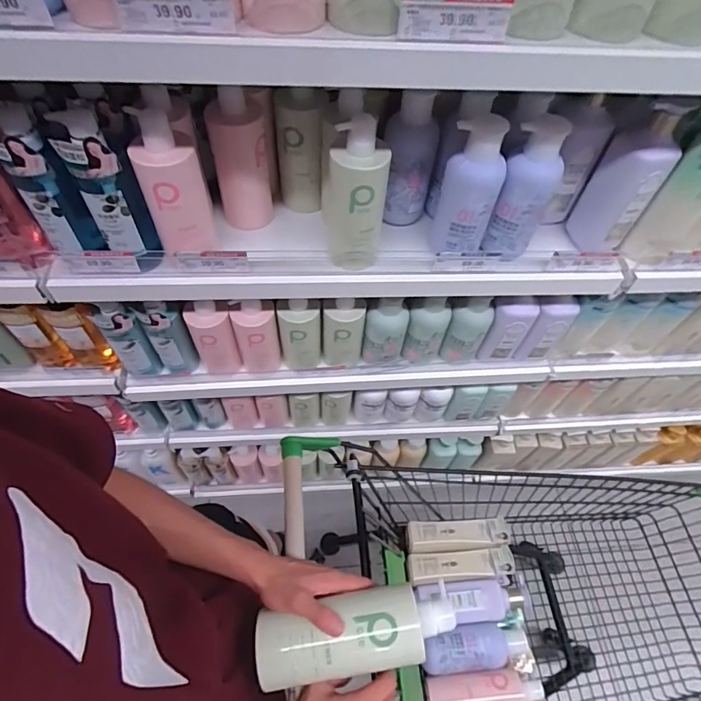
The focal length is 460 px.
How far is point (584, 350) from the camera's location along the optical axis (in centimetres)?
97.3

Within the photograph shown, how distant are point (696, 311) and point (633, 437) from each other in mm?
583

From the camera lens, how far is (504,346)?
35.88 inches

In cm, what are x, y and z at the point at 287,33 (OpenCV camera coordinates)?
(-5.8, -29.2, 41.9)

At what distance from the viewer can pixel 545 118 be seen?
592mm

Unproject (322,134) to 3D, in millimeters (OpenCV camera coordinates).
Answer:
(-38, -299, 630)

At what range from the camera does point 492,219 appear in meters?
0.679

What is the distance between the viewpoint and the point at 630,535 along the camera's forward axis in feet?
3.463

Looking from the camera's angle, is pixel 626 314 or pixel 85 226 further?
pixel 626 314

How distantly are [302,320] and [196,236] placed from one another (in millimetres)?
236

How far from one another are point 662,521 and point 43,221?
50.41 inches

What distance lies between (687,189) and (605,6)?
32.7cm

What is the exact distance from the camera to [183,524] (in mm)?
495

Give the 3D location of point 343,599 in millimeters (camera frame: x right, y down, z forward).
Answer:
(-8, 285, 522)

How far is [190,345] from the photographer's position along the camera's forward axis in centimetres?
84.6

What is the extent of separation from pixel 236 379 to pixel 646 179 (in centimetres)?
75.9

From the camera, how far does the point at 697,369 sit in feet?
3.442

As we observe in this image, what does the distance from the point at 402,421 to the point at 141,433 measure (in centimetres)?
67.2

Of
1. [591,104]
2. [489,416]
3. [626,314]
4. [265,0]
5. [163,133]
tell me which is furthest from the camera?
[489,416]

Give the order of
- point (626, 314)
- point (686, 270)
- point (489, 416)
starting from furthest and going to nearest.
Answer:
point (489, 416)
point (626, 314)
point (686, 270)

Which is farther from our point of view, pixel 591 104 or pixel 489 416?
pixel 489 416

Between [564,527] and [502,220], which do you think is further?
[564,527]

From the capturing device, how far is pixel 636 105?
0.613 meters
